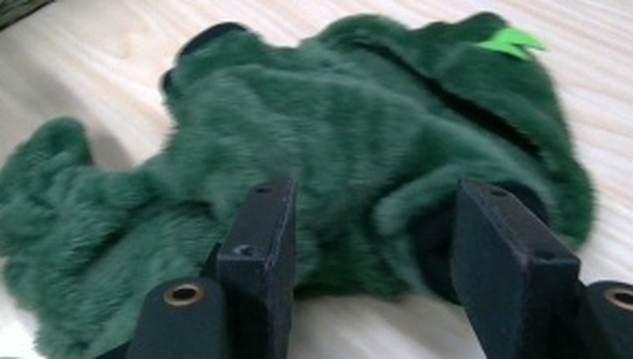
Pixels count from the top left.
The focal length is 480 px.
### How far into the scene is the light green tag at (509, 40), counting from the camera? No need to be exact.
approx. 0.20 meters

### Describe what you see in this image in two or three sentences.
A crumpled, fuzzy dark green fabric item with some black parts and a bright green piece near one end lies on a pale wood-grain surface. Two black gripper fingers reach in from the bottom of the view. The image is somewhat blurry.

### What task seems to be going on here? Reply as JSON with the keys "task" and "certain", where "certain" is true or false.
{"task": "handling a crumpled green fabric item, perhaps to pick it up or fold it", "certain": false}

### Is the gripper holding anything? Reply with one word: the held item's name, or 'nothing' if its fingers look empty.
Nothing

